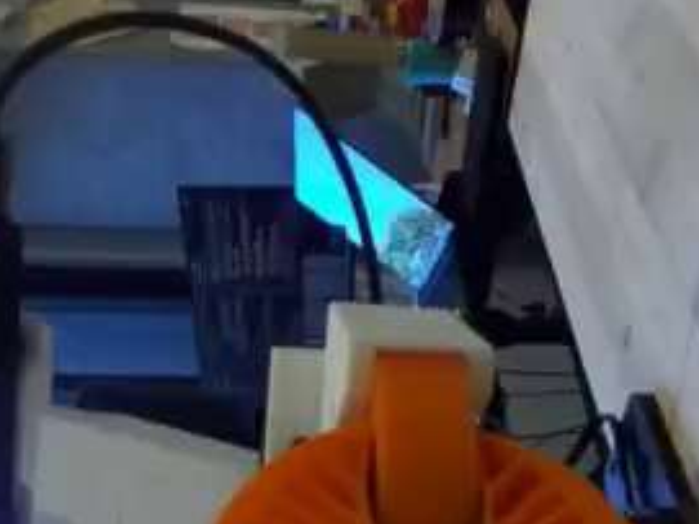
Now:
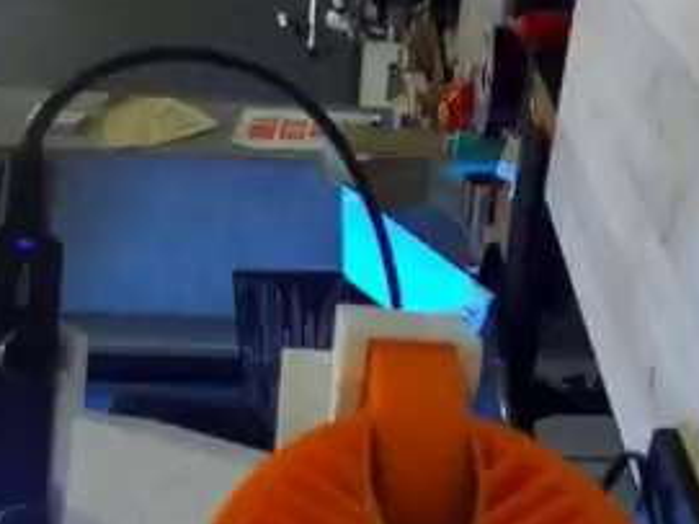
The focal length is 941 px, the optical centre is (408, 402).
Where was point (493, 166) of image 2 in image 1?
[448, 79]
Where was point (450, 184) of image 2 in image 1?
[399, 92]
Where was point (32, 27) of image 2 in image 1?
out of view
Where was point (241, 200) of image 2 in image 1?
[180, 105]
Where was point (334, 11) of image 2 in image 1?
out of view
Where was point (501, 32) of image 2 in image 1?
out of view
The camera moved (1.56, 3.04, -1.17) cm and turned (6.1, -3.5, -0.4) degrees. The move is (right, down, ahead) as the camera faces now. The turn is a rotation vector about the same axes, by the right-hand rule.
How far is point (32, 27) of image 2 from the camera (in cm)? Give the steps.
Match in image 1: out of view, so can't triangulate
Depth by eye ≈ 262.5 cm
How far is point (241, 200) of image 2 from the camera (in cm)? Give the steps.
Match in image 1: (180, 105)
Lens distortion: small
With the camera's turn undone = (180, 105) rotated by (-6.1, 3.5, 0.4) degrees = (247, 214)
Disparity in y = 214 − 200 = 14 px
Pixels from centre = 214 − 402 = -188 px
Depth = (focal length × move down − pixels from centre × move ahead) ÷ disparity = (941 × 3.04 − (-188) × (-1.17)) ÷ 14 = (2860.64 − 219.96) ÷ 14 = 2640.68 ÷ 14 = 188.6 cm
